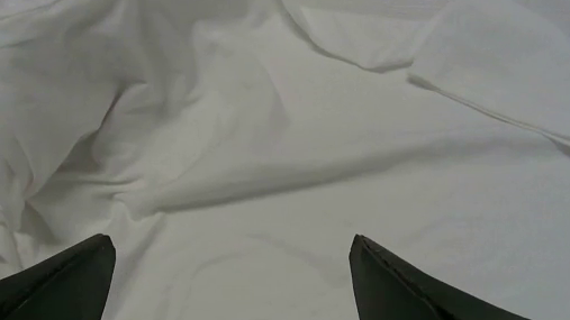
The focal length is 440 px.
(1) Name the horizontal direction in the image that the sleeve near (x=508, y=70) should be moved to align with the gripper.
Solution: Left
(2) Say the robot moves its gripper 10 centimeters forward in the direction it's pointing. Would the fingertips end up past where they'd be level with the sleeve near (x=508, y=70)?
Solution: No
